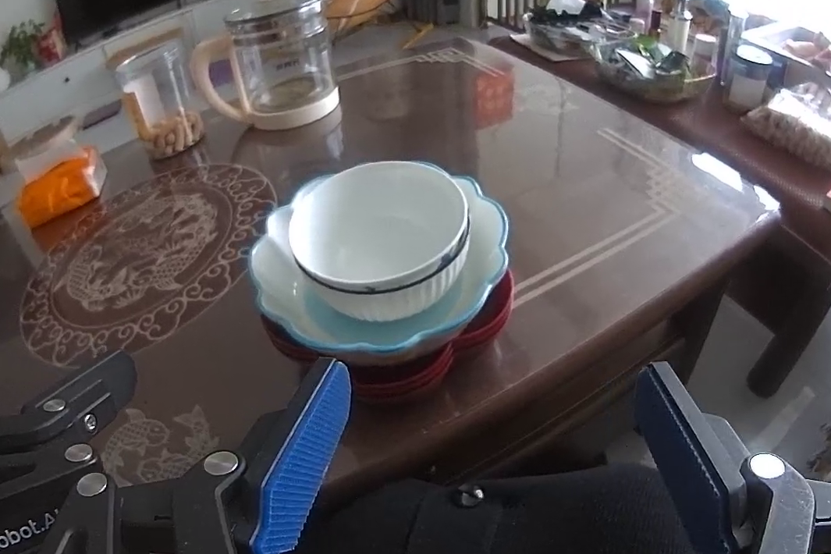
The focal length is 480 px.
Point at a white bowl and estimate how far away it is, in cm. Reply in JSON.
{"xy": [378, 228], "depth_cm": 32.2}
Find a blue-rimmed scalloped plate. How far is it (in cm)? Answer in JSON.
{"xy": [287, 299], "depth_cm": 28.6}
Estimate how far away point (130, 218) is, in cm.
49.5
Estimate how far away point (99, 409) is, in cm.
9.7
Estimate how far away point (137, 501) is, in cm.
7.1
